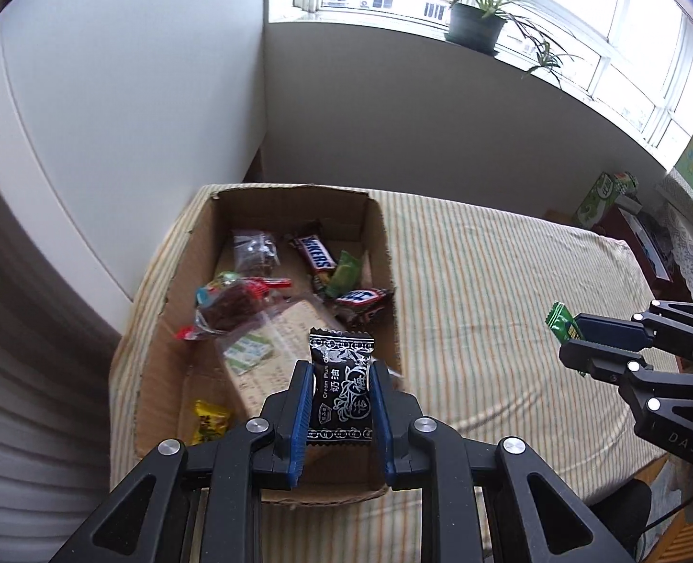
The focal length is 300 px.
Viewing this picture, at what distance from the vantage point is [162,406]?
163 millimetres

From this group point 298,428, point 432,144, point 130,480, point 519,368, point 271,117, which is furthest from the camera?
point 432,144

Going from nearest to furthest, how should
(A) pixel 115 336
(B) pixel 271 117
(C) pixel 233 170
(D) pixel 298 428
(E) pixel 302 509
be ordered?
(D) pixel 298 428
(E) pixel 302 509
(A) pixel 115 336
(C) pixel 233 170
(B) pixel 271 117

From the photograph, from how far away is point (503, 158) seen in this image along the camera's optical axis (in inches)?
27.66

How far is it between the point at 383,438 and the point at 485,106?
2.564ft

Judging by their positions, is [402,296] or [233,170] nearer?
[402,296]

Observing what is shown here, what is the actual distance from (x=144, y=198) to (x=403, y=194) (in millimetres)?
306

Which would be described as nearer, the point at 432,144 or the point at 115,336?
the point at 115,336

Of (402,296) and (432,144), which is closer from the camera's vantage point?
(402,296)

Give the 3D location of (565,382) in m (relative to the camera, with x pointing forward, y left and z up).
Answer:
(0.235, -0.234, -0.104)

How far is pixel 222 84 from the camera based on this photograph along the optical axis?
35.4cm

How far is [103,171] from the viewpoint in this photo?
16.4cm

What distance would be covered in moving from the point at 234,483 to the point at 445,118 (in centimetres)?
78.6

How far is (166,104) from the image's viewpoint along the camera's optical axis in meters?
0.23

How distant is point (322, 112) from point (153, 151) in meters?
0.51

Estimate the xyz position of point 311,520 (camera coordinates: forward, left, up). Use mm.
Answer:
(157, 24, -168)

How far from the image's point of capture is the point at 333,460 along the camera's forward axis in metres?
0.19

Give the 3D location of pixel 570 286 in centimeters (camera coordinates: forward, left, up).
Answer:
(31.6, -30.4, -0.3)

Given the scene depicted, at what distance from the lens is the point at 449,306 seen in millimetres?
276

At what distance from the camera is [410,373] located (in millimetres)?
232

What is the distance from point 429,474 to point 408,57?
721 millimetres

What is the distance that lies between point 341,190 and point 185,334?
7.20 inches

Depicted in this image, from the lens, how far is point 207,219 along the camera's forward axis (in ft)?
0.81
